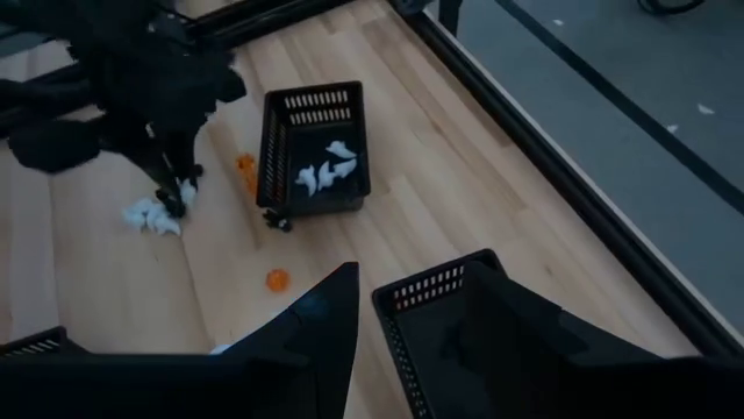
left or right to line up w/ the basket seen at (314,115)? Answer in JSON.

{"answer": "left"}

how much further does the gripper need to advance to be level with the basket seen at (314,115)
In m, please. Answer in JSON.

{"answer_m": 0.368}

